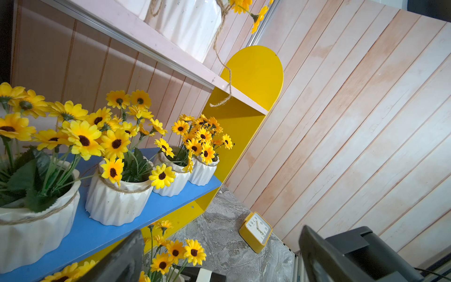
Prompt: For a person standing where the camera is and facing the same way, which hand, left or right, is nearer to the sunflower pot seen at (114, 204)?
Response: left

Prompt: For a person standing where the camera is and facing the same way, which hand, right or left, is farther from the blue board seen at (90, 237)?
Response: right

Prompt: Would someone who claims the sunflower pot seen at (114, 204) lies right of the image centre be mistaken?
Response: yes

